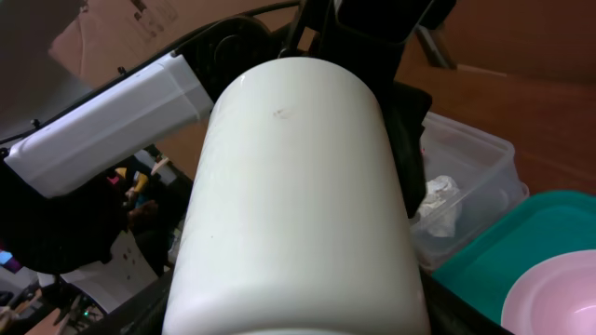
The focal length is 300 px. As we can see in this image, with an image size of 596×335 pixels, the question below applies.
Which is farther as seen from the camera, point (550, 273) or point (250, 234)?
point (550, 273)

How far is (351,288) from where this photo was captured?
0.057m

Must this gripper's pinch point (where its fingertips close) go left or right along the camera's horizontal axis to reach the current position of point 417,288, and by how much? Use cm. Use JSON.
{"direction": "right", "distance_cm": 2.8}

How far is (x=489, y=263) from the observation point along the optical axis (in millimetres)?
393

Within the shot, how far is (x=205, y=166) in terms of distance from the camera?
85 mm

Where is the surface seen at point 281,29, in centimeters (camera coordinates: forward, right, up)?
(24.0, -1.1, 10.9)

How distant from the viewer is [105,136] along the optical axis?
250 millimetres

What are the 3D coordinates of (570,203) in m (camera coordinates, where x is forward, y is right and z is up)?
(0.380, 0.349, -0.047)

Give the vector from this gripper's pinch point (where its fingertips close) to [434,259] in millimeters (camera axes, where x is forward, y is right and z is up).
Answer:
(340, 202, -100)

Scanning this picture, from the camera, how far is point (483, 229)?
1.403 feet

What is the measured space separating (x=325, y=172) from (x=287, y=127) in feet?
0.054

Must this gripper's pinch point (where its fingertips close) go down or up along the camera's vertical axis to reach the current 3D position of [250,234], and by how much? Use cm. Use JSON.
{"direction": "up", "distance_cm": 2.1}

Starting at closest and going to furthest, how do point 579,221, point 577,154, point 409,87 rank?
point 409,87, point 579,221, point 577,154

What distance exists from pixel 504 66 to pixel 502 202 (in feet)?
1.231

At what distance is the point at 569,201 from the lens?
380 mm

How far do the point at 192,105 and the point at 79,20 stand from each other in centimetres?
70.5

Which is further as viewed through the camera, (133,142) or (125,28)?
(125,28)

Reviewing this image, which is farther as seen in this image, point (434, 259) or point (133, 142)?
point (434, 259)

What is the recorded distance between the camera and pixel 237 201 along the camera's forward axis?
6.9 cm

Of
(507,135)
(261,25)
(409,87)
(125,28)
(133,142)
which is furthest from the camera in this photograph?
(125,28)

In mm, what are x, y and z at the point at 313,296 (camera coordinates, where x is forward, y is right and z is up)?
(55, 3, -24)

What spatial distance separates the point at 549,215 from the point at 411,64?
0.699 m

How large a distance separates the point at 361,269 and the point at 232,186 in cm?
3.4

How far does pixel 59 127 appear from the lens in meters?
0.244

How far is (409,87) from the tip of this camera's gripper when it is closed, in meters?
0.128

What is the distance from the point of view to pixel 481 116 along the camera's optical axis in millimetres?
610

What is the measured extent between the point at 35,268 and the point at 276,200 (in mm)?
344
